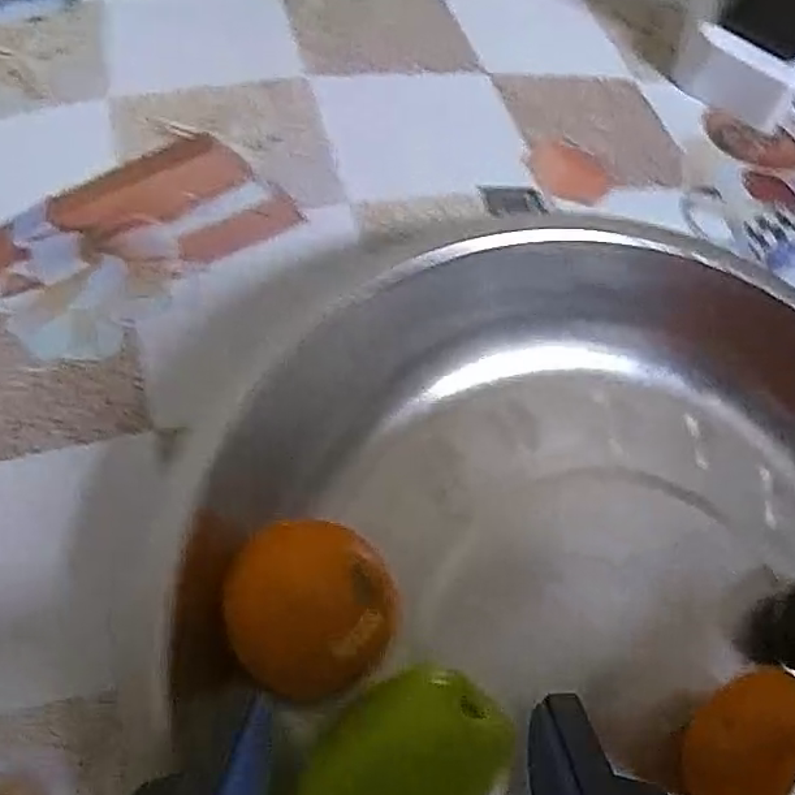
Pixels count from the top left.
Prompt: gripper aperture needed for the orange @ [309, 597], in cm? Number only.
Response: 3.5

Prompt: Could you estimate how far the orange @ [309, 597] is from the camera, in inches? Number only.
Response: 6.0

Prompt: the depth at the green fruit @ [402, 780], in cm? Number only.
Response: 14.5

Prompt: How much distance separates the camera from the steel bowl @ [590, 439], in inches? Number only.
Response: 8.3

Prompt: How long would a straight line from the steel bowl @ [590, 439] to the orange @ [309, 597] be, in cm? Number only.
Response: 9.7

